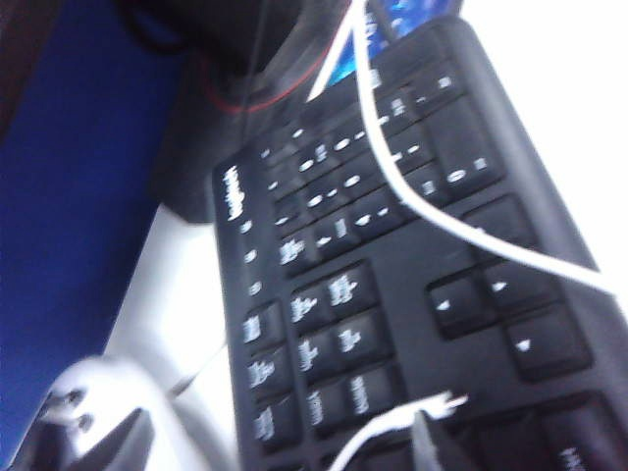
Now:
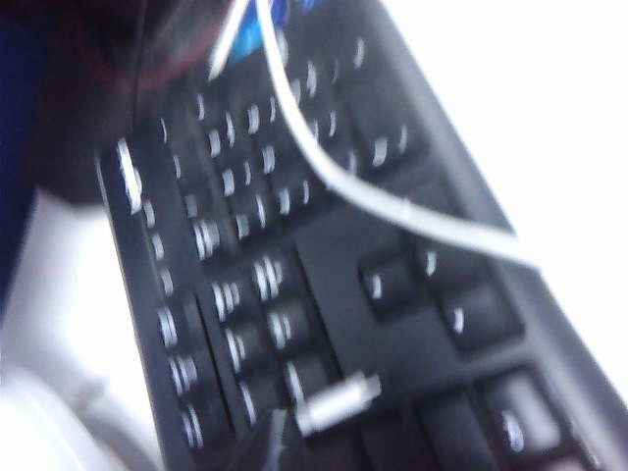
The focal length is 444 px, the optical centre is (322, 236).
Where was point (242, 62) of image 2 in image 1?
[337, 85]
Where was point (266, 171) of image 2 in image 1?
[348, 186]
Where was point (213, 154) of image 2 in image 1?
[304, 170]
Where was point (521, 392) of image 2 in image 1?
[586, 417]
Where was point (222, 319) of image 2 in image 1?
[297, 319]
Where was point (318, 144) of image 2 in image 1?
[397, 163]
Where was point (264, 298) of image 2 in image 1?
[336, 303]
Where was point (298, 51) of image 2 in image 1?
[388, 78]
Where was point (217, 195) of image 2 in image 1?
[304, 206]
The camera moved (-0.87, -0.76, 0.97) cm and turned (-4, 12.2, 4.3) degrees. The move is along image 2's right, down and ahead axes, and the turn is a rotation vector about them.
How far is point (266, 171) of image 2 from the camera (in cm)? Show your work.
Same point in image 1: (348, 186)
Lens distortion: small
Corrected for the turn = (348, 186) rotated by (4, -12.2, -4.3) degrees = (248, 155)
Parallax in x = 248 - 266 = -18 px
Pixels from centre = 248 - 322 = -74 px
Depth = (focal length * move right - pixels from centre * move ahead) / parallax = (444 * (-0.87) - (-74) * 0.97) / (-18) = (-386.28 - (-71.78)) / (-18) = -314.5 / (-18) = 17.5 cm
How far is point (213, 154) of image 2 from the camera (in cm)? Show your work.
Same point in image 1: (304, 170)
Lens distortion: small
Corrected for the turn = (304, 170) rotated by (4, -12.2, -4.3) degrees = (200, 140)
Parallax in y = 140 - 154 = -14 px
Pixels from centre = 140 - 236 = -96 px
Depth = (focal length * move down - pixels from centre * move ahead) / parallax = (444 * (-0.76) - (-96) * 0.97) / (-14) = (-337.44 - (-93.12)) / (-14) = -244.32 / (-14) = 17.5 cm
